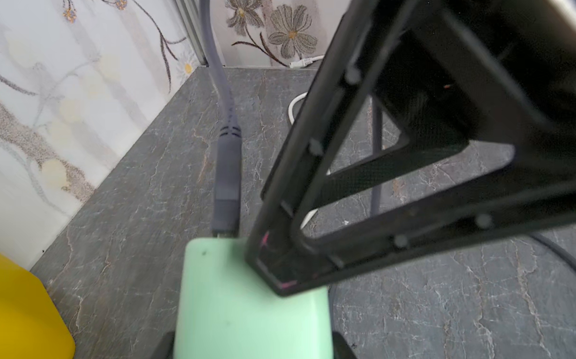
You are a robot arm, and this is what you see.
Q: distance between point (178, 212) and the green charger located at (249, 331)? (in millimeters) 379 millimetres.
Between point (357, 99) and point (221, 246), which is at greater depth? Point (221, 246).
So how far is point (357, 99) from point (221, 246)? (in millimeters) 49 millimetres.
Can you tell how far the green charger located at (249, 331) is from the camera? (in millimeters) 77 millimetres.
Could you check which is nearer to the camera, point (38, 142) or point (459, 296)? Point (459, 296).
